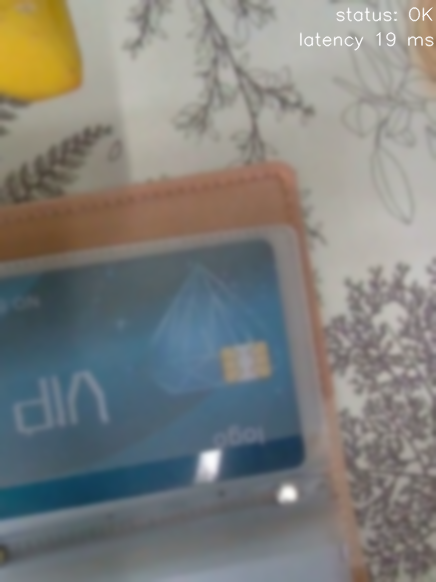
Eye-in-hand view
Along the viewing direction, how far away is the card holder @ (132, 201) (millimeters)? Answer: 134
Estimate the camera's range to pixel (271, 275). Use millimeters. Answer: 126
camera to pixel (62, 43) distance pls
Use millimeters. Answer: 89
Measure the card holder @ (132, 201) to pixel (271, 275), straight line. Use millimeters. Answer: 38
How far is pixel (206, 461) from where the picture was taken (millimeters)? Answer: 121
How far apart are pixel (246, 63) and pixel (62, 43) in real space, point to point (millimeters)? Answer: 64
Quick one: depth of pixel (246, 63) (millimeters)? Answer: 141
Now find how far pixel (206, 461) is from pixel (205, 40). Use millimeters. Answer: 104
